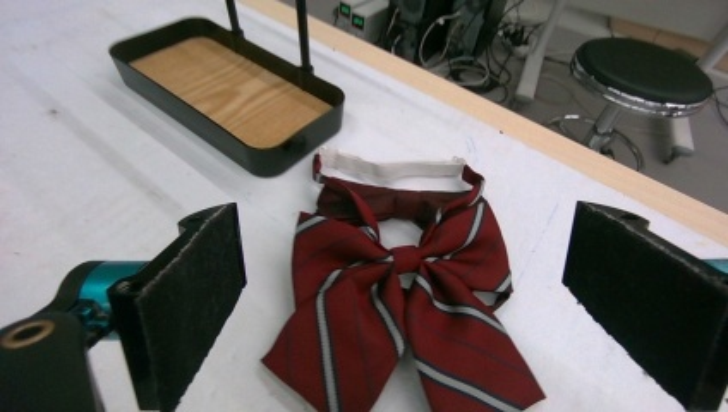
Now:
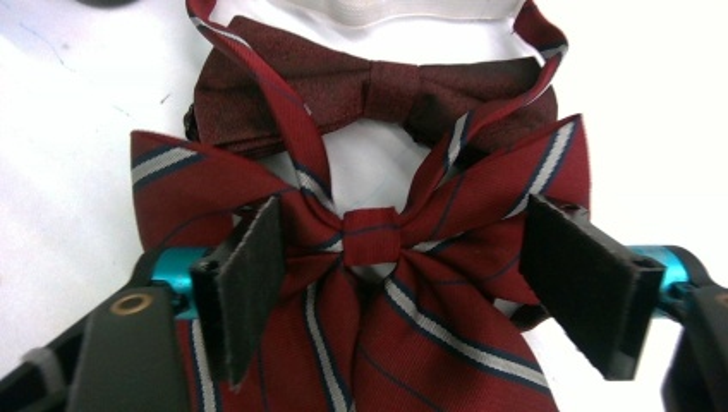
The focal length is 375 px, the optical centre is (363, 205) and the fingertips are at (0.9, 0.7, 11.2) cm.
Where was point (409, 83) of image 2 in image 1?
[415, 197]
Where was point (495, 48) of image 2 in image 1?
[453, 187]
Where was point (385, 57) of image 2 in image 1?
[401, 192]
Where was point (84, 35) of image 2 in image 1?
[258, 188]
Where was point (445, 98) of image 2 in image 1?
[432, 203]
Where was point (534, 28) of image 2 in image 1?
[470, 175]
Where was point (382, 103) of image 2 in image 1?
[403, 206]
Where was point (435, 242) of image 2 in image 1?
[435, 258]
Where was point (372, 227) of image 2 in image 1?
[405, 250]
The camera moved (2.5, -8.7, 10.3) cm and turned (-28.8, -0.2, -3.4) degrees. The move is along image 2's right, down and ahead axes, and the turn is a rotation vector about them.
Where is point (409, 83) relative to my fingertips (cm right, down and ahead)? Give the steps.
Same point in image 1: (415, 197)
Lens distortion: small
Corrected for the turn = (415, 197) rotated by (28.8, 0.2, 3.4) degrees = (431, -8)
Disparity in y = -8 - 83 = -91 px
Pixels from centre = -8 - 205 = -213 px
Depth = (focal length · move down - pixels from centre · move ahead) / disparity = (375 · (-8.7) - (-213) · 10.3) / (-91) = (-3262.5 - (-2193.9)) / (-91) = -1068.6 / (-91) = 11.7 cm
Right of the camera = (x - centre x) · depth / focal length = (409 - 363) · 11.7 / 375 = 1.4 cm
Down from the camera = (y - centre y) · depth / focal length = (83 - 205) · 11.7 / 375 = -3.8 cm
Offset = (right, down, depth) - fingertips = (1.4, -3.8, 11.7) - (0.9, 0.7, 11.2) = (0.5, -4.5, 0.5) cm
Between the fingers? no
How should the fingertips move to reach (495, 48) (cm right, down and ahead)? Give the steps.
Same point in image 1: (453, 187)
Lens distortion: small
Corrected for the turn = (453, 187) rotated by (28.8, 0.2, 3.4) degrees = (477, -18)
Disparity in y = -18 - 48 = -66 px
Pixels from centre = -18 - 205 = -223 px
Depth = (focal length · move down - pixels from centre · move ahead) / disparity = (375 · (-8.7) - (-223) · 10.3) / (-66) = (-3262.5 - (-2296.9)) / (-66) = -965.6 / (-66) = 14.6 cm
Right of the camera = (x - centre x) · depth / focal length = (495 - 363) · 14.6 / 375 = 5.1 cm
Down from the camera = (y - centre y) · depth / focal length = (48 - 205) · 14.6 / 375 = -6.1 cm
Offset = (right, down, depth) - fingertips = (5.1, -6.1, 14.6) - (0.9, 0.7, 11.2) = (4.2, -6.8, 3.4) cm
Between the fingers? no
